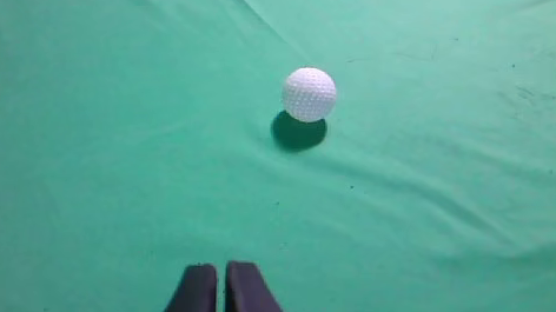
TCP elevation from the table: 186 millimetres
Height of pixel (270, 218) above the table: 0 millimetres
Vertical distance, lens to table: 295 millimetres
